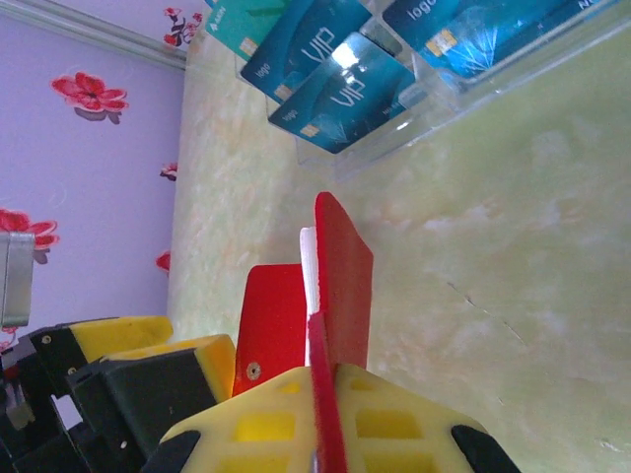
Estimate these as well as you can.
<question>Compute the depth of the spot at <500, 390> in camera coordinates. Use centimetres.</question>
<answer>15.3 centimetres.</answer>
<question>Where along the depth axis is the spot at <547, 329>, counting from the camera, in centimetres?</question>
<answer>14.0 centimetres.</answer>
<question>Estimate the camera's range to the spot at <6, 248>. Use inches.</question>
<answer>6.4 inches.</answer>
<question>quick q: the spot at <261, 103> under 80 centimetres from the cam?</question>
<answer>Yes.</answer>
